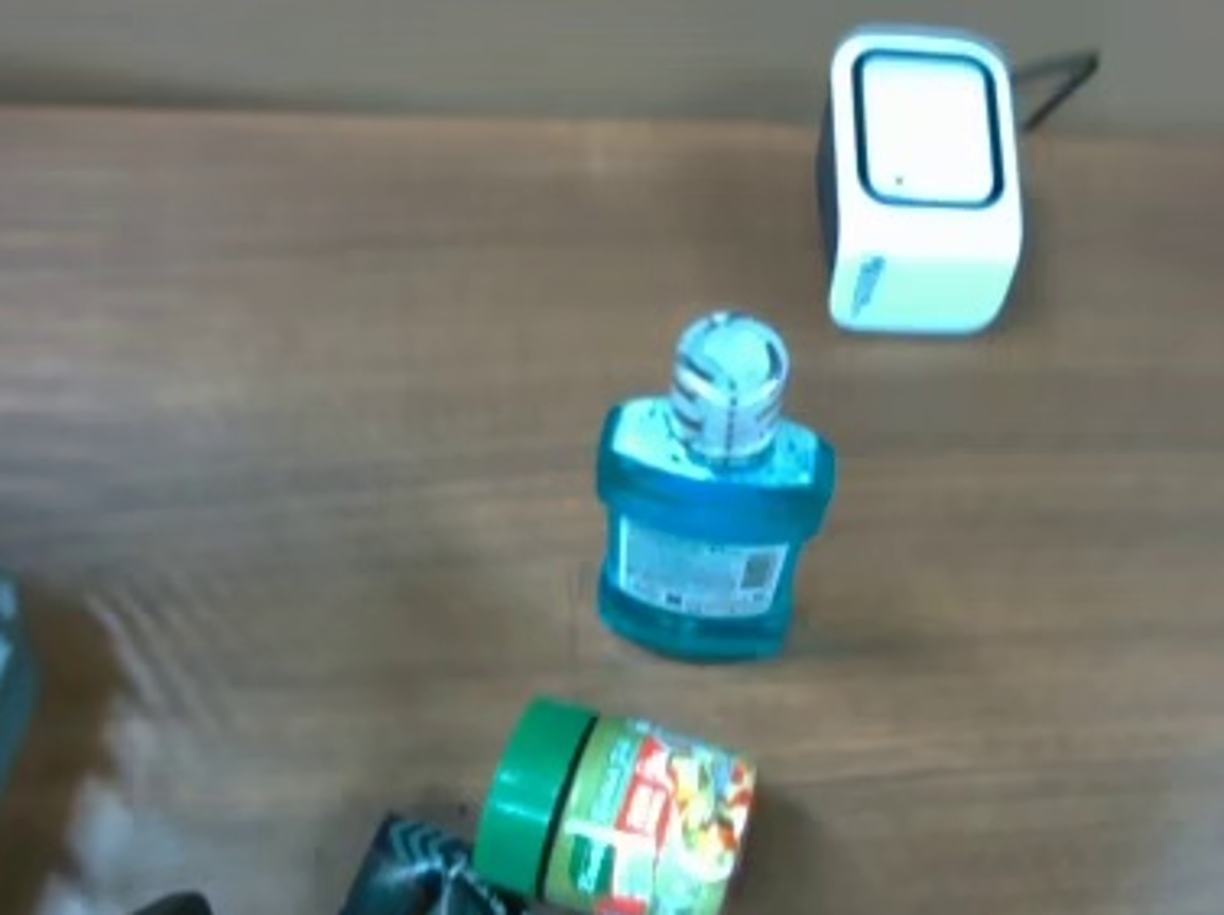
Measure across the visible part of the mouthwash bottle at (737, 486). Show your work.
Physical size ~ 7.4 cm
Opposite edges: (599, 486), (832, 486)
Size in pixels = 832 - 599 = 233 px
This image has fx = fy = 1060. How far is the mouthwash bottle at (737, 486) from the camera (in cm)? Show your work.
Distance from the camera = focal length * physical size / size in pixels = 1060 * 7.4 / 233 = 33.7 cm
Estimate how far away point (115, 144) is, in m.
0.536
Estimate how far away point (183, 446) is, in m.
0.457
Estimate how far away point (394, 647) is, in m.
0.424
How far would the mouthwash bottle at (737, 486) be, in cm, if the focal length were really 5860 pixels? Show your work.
Distance from the camera = focal length * physical size / size in pixels = 5860 * 7.4 / 233 = 186.1 cm
